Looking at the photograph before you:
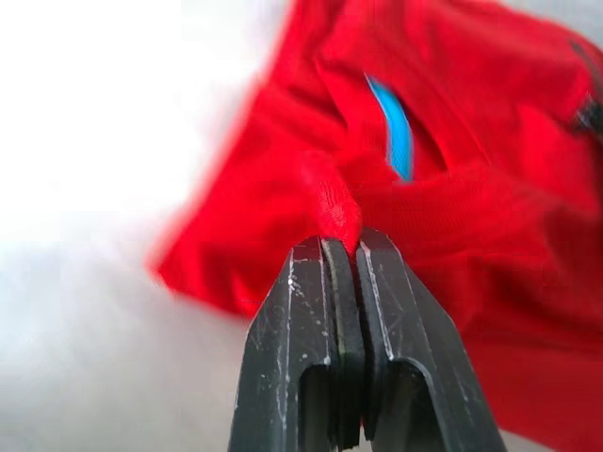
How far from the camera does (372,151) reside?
5.54 inches

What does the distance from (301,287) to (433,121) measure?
0.119 metres

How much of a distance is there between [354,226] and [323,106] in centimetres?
8.9

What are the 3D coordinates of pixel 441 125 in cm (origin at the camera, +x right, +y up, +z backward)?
(5.8, 4.2, -15.5)

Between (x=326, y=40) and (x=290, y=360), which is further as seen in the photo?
(x=326, y=40)

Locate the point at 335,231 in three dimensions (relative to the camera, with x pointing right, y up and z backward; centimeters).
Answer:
(0.8, -0.1, -8.3)

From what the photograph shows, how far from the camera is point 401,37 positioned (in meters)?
0.164

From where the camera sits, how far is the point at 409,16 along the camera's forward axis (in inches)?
6.62

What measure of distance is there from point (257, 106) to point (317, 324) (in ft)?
0.355

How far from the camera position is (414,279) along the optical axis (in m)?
0.068

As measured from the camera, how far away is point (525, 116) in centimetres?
16.7

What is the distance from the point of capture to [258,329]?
0.062 meters

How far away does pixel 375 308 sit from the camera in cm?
6.2

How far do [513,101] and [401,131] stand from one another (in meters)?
0.062

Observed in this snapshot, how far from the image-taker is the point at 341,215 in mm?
86

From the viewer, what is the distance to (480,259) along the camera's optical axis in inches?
4.21

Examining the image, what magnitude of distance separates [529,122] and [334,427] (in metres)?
0.163

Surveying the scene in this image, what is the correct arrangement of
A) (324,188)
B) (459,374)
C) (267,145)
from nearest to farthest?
(459,374)
(324,188)
(267,145)

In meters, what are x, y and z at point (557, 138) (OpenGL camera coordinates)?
(0.111, 0.038, -0.159)

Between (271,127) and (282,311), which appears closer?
(282,311)

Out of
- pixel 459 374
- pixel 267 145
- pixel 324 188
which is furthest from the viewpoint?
pixel 267 145

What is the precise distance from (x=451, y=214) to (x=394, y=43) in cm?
9.0
